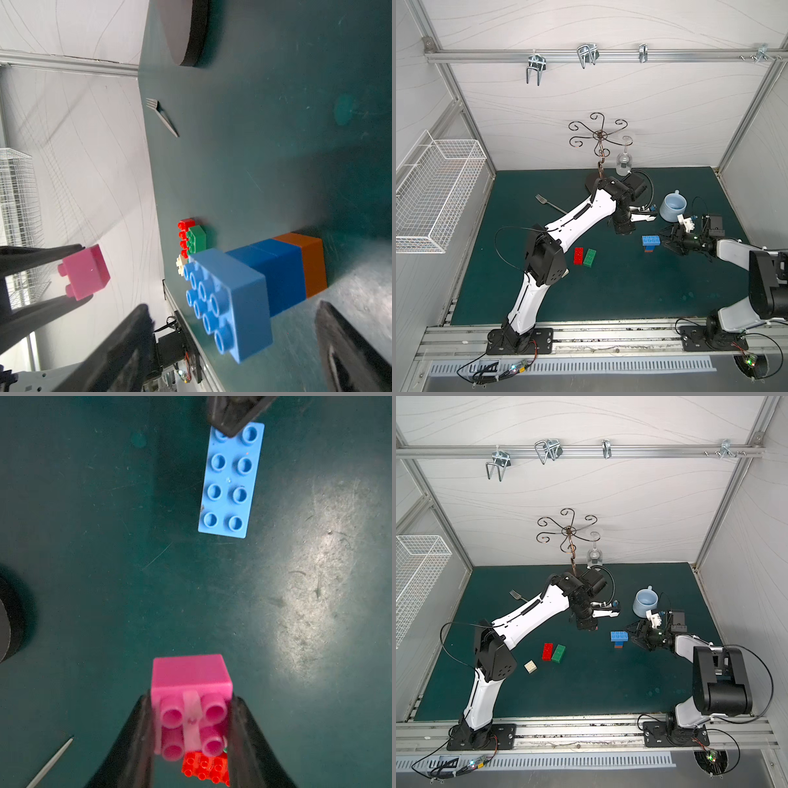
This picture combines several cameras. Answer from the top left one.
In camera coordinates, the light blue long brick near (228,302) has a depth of 94 millimeters.
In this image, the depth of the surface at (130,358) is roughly 90 millimeters.
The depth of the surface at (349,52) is 107 millimeters.
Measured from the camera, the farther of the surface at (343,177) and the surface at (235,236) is the surface at (235,236).
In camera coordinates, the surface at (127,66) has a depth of 851 millimeters.
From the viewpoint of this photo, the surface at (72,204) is 891 millimeters away.
